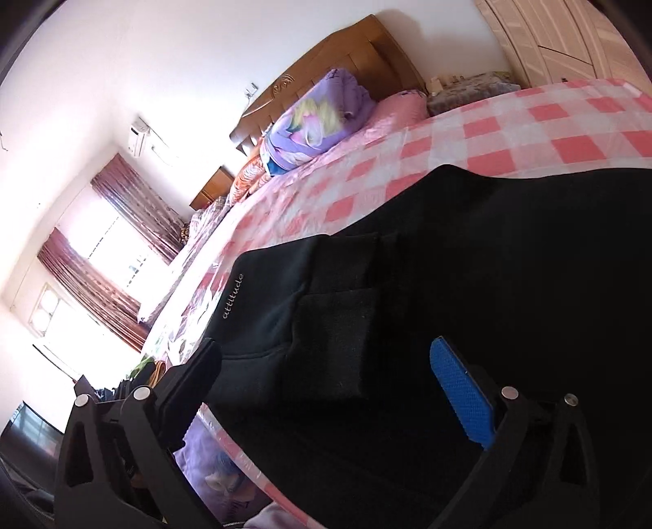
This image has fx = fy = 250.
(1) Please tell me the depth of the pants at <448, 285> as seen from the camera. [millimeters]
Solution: Roughly 157 millimetres.
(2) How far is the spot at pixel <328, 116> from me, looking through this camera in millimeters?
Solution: Roughly 1065 millimetres.
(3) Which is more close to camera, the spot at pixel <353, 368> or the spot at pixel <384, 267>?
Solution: The spot at pixel <353, 368>.
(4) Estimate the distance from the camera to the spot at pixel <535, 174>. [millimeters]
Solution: Roughly 165 millimetres.
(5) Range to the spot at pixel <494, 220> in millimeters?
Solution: Roughly 152 millimetres.
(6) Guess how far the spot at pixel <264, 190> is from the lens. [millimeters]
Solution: Roughly 1550 millimetres.
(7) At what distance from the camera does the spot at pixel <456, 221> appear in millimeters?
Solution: Roughly 175 millimetres.
